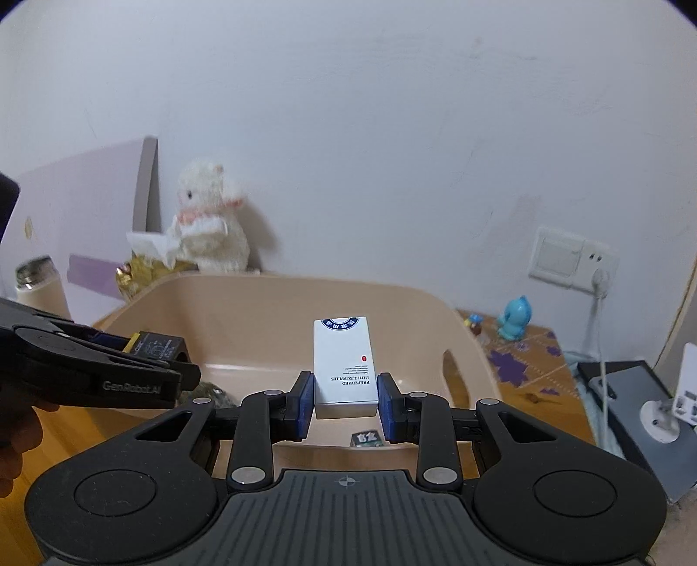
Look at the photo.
viewer distance to the surface at (331, 362): 13.5 cm
range to the surface at (208, 310): 32.2 cm
the surface at (469, 164) vs the surface at (427, 405) farther: the surface at (469, 164)
the surface at (464, 298) distance to camera: 53.0 cm
the surface at (333, 354) depth estimate: 13.8 cm
